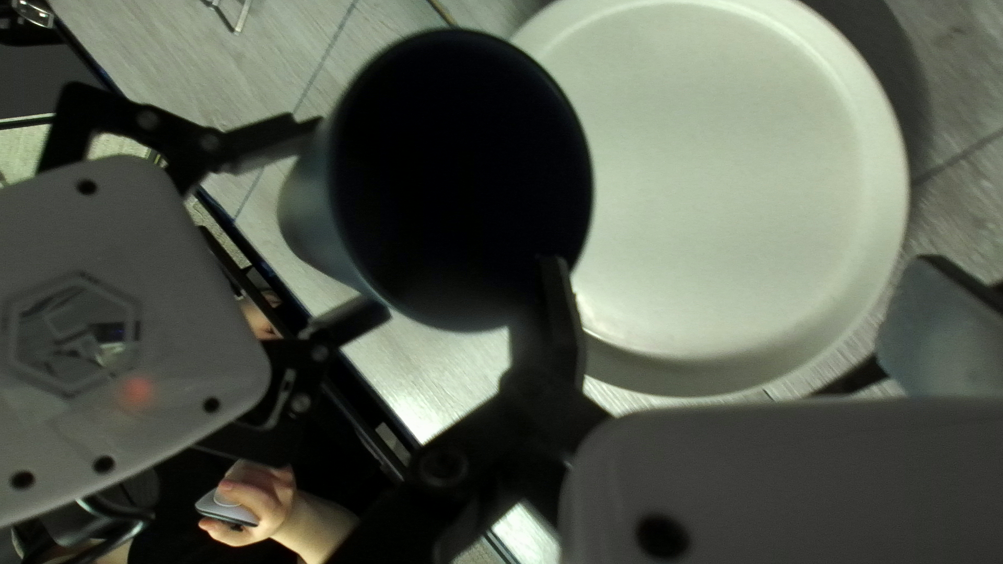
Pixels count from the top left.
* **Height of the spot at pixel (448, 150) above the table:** 16 centimeters
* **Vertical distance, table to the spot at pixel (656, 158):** 0 centimeters
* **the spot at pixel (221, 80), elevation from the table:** 0 centimeters
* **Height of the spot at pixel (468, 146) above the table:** 16 centimeters
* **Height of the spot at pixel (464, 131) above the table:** 16 centimeters
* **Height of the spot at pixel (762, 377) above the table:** 2 centimeters
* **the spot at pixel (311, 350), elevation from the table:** 20 centimeters
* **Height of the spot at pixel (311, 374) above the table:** 21 centimeters
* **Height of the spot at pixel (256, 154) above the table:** 19 centimeters
